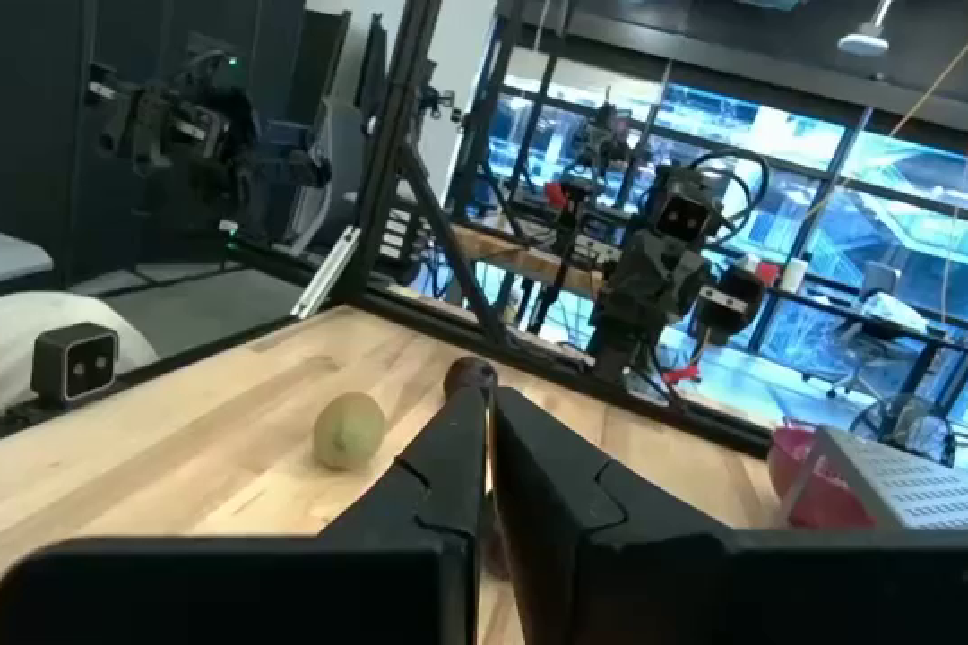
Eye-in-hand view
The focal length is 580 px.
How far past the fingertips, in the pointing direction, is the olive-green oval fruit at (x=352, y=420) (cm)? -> 27.9 cm
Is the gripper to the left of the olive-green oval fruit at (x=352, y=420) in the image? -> Nope
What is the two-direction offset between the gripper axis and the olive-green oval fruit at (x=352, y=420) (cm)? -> 7.7 cm to the left, 16.2 cm down
